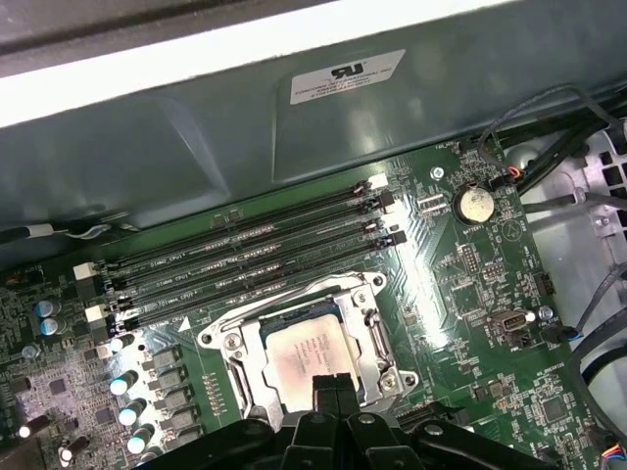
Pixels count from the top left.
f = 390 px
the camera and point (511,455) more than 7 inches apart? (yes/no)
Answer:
No
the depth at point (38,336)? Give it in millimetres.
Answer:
~190 millimetres
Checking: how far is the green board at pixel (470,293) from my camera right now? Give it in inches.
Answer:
~8.5 inches
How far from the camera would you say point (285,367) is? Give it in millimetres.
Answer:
~194 millimetres
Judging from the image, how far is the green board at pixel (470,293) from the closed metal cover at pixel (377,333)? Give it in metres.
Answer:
~0.059 metres
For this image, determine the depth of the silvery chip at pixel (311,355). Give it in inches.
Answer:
~7.7 inches
